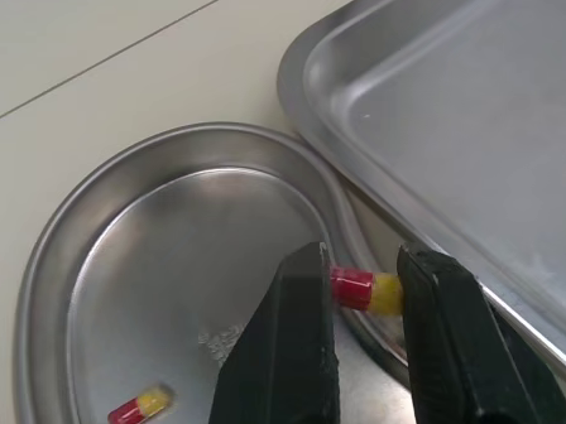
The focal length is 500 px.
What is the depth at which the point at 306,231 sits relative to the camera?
0.173m

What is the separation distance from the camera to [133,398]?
0.150 meters

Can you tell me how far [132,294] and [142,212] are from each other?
3.1cm

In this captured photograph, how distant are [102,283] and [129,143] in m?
0.065

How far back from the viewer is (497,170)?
191 millimetres

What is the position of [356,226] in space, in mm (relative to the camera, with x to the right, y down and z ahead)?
(24, 5, 163)

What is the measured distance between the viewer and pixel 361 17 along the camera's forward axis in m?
0.214

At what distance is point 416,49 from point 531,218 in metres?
0.101

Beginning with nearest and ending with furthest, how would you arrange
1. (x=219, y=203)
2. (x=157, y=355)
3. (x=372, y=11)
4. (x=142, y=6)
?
1. (x=157, y=355)
2. (x=219, y=203)
3. (x=372, y=11)
4. (x=142, y=6)

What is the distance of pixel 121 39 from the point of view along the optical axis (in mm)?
246

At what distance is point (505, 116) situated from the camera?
8.15 inches

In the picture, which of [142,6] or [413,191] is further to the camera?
[142,6]

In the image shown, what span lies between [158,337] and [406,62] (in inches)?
6.35

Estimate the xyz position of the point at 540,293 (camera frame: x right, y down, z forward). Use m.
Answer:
(0.085, 0.027, 0.159)

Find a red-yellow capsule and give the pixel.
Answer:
(364, 288)

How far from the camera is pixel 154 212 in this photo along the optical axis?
18.3cm

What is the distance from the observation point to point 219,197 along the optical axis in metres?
0.185
